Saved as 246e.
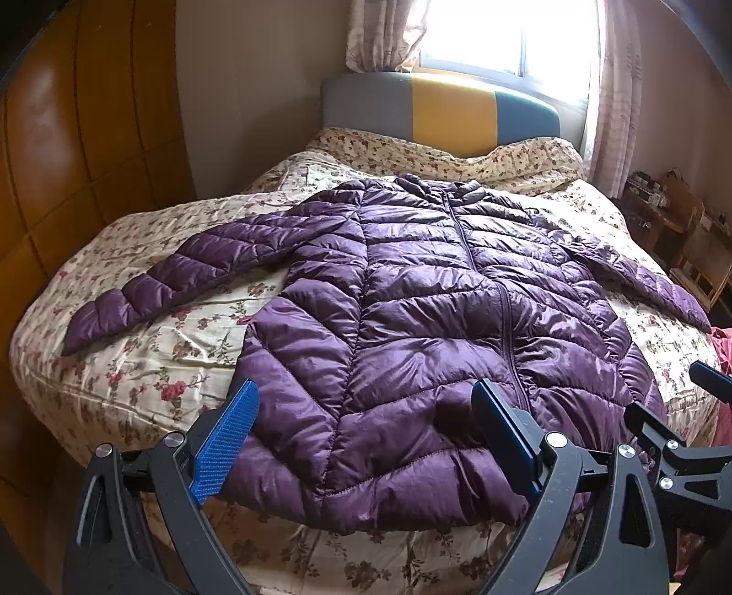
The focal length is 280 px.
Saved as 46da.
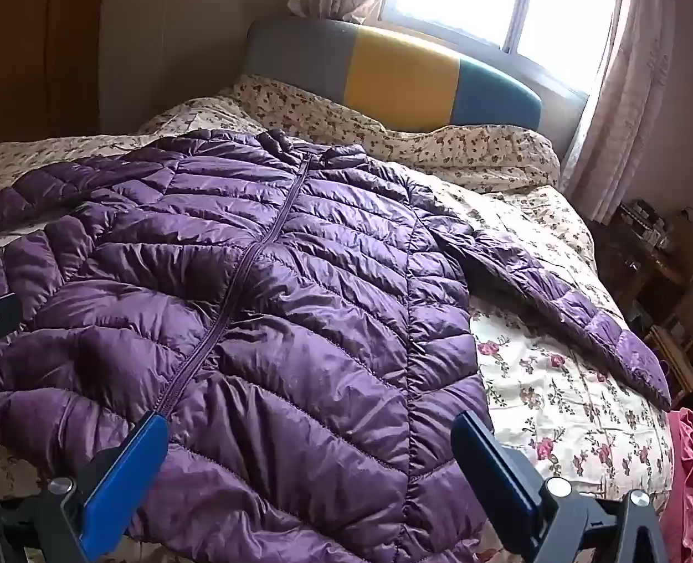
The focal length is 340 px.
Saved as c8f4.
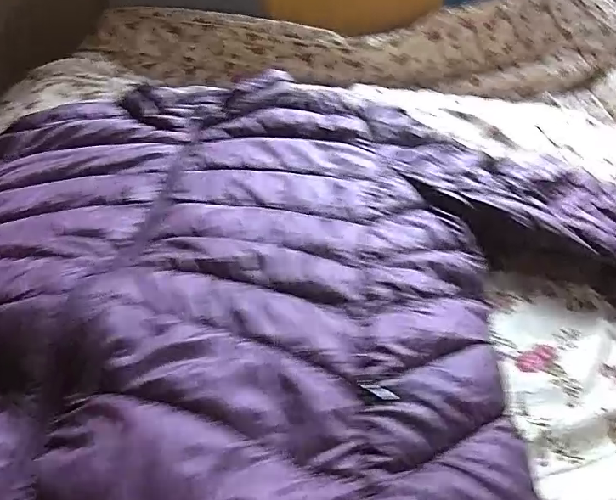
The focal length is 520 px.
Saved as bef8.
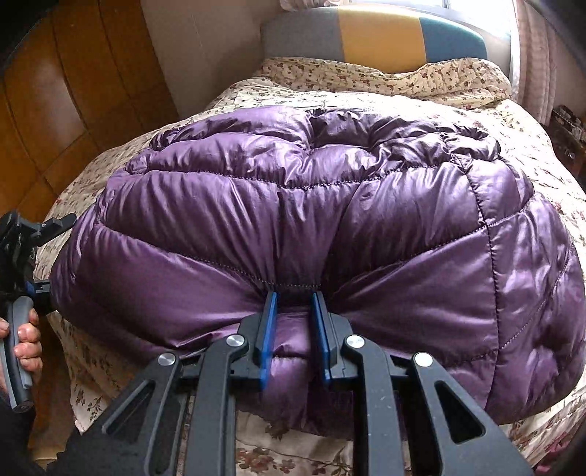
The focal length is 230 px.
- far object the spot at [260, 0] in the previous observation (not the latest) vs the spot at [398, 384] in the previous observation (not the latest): The spot at [260, 0] in the previous observation (not the latest)
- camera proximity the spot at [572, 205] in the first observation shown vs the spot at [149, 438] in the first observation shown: The spot at [149, 438] in the first observation shown
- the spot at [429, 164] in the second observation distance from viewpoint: 43 inches
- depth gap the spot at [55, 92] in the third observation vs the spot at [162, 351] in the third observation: 22 inches
